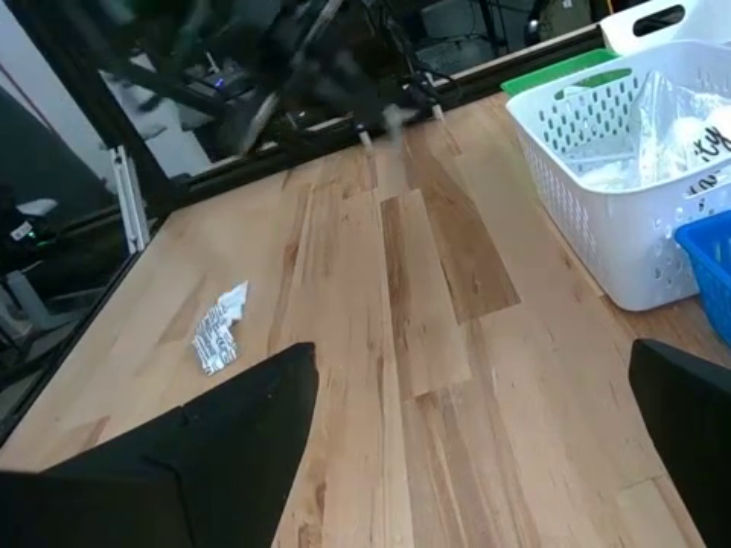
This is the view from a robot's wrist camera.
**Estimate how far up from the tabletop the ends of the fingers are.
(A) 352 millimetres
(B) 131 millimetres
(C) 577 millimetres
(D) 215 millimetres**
(B) 131 millimetres

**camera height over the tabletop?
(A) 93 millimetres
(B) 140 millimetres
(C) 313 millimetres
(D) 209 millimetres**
(D) 209 millimetres

